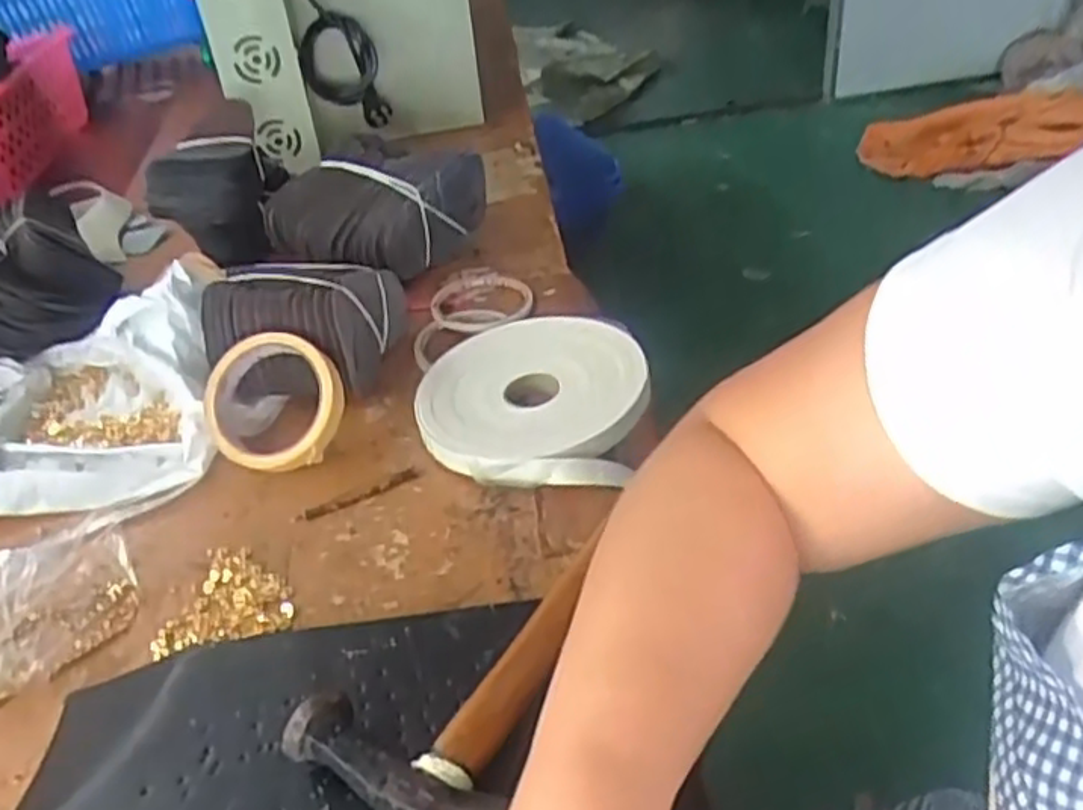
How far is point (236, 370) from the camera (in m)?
0.598
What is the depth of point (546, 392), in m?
0.608
